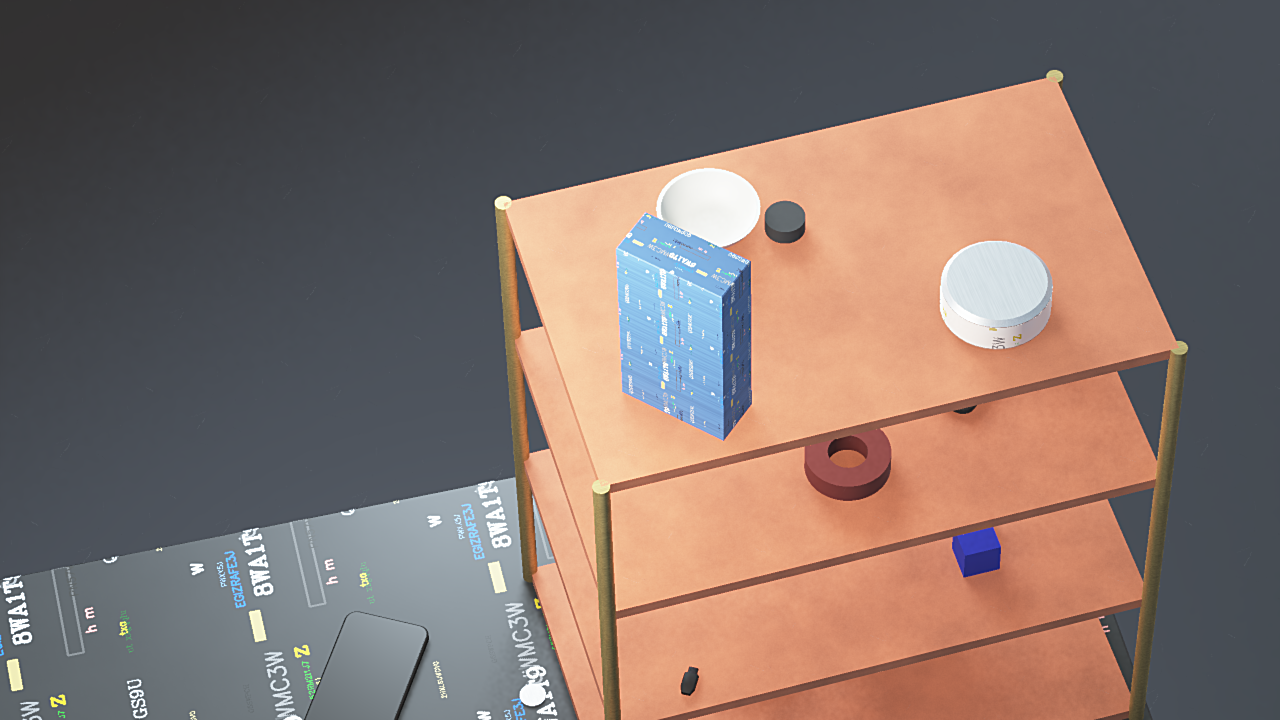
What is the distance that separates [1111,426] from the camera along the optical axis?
11.611 feet

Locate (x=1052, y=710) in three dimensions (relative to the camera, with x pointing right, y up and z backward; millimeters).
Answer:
(350, -298, -3768)

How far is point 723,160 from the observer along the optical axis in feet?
11.494

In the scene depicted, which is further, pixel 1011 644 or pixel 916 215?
pixel 1011 644

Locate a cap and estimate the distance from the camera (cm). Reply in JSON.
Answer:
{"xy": [785, 222], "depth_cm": 344.4}

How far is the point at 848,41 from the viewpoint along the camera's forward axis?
17.566 feet

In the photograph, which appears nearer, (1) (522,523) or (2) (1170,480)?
(2) (1170,480)

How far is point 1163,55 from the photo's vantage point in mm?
5329

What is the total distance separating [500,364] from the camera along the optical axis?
199.25 inches

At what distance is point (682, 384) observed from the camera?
330.7 cm

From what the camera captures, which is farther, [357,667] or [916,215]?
[357,667]

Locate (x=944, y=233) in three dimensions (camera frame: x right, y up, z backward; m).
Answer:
(0.237, 0.098, -3.452)

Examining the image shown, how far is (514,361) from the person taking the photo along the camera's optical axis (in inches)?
142.90

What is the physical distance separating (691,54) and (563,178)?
246mm

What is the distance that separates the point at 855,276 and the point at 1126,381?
5.400 ft

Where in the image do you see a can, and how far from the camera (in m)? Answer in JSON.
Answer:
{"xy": [996, 295], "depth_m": 3.368}

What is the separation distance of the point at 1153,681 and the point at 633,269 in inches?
66.44

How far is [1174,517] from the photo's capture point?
4.907m

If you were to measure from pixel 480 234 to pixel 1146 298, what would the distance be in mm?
1867
